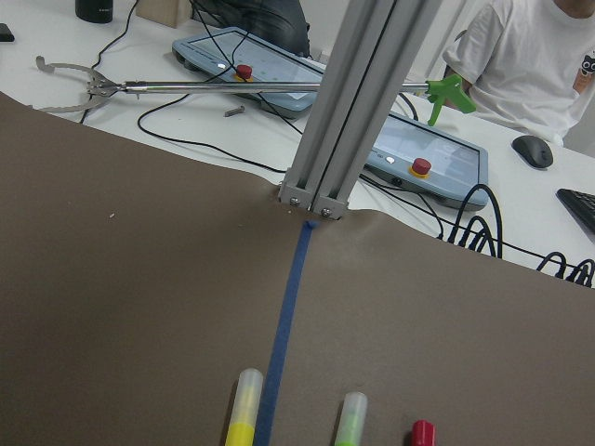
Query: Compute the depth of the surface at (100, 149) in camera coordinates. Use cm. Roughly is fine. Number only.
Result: 42
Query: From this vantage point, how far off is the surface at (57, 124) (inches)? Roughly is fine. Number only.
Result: 17
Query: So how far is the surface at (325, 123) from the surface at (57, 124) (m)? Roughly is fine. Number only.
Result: 0.27
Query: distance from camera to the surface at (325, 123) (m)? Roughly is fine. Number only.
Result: 0.37
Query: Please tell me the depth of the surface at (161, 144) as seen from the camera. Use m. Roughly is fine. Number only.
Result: 0.63
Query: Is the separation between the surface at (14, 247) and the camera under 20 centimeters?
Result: Nope.
